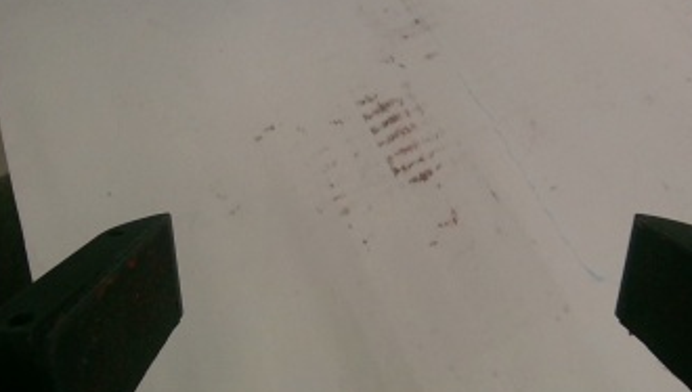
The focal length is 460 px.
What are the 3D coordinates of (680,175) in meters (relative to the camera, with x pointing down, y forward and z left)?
(-0.014, 0.295, -0.221)

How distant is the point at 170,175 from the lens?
0.29 m

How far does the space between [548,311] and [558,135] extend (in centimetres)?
11.9

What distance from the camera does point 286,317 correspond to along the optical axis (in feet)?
0.86

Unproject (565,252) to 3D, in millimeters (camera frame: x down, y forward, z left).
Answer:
(35, 276, -134)

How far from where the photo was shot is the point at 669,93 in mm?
318

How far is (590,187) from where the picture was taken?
0.956 ft

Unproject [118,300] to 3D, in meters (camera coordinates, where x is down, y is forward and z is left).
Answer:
(0.016, 0.071, 0.035)

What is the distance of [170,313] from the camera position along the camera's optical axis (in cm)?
9.0

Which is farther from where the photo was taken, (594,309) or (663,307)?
(594,309)

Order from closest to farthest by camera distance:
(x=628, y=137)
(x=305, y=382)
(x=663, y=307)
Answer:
(x=663, y=307) < (x=305, y=382) < (x=628, y=137)

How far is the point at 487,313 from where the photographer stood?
0.26 metres

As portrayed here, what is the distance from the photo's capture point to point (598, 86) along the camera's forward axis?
12.59 inches

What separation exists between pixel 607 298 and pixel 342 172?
0.18 metres

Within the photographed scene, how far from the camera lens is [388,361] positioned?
253 mm

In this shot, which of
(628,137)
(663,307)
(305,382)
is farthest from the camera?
(628,137)

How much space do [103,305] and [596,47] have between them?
36.7cm

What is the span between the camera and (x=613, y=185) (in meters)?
0.29

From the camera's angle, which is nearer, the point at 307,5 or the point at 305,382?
the point at 305,382

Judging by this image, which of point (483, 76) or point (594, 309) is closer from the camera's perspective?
point (594, 309)

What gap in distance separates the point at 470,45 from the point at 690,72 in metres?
0.16

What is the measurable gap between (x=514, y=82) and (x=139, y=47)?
268 mm
